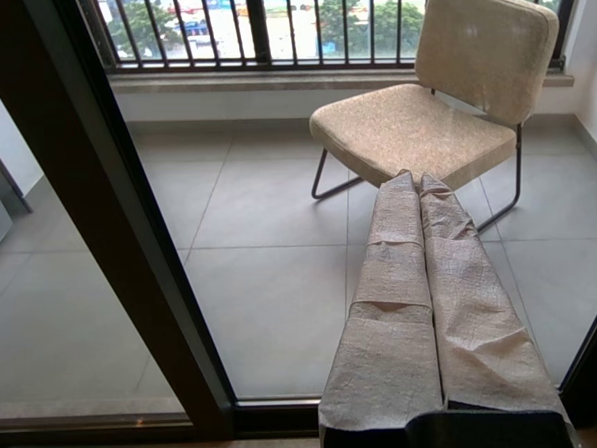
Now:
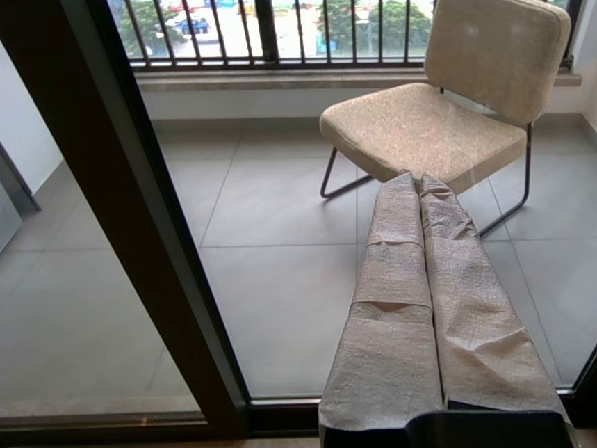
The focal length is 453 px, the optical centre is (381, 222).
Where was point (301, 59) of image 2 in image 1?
[293, 60]
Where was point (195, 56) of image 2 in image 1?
[187, 58]
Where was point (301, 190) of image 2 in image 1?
[293, 192]
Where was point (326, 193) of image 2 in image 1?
[317, 194]
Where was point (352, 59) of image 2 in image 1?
[344, 60]
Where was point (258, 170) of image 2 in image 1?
[250, 171]
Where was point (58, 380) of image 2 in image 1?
[45, 382]
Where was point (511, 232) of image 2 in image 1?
[501, 232]
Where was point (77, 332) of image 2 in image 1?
[66, 333]
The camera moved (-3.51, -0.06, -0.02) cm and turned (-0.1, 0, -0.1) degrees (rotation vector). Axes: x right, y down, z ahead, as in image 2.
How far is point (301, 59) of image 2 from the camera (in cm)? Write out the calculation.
In image 1: (293, 60)
Lens distortion: small
With the camera's turn undone = (293, 60) rotated by (0.1, 0, 0.1) degrees = (293, 59)
Disparity in x = 293 - 301 = -8 px, too small to triangulate
Depth by eye ≈ 218.5 cm
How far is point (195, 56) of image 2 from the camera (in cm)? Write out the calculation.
In image 1: (187, 58)
Lens distortion: small
With the camera's turn undone = (187, 58) rotated by (0.1, 0, 0.1) degrees = (187, 57)
Disparity in x = 187 - 195 = -8 px, too small to triangulate
Depth by eye ≈ 215.6 cm
